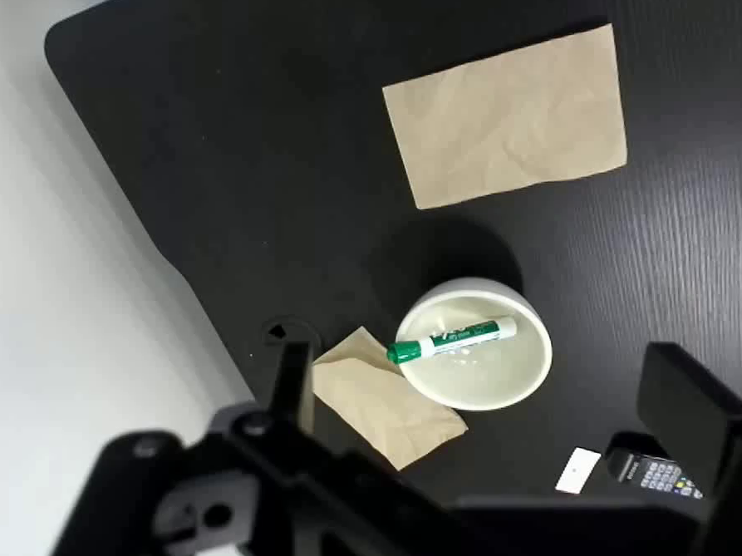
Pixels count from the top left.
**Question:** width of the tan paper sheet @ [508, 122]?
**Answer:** 0.102 metres

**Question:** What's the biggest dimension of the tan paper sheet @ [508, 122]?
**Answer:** 0.164 metres

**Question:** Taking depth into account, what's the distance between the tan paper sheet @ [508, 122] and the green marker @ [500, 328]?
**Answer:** 0.175 metres

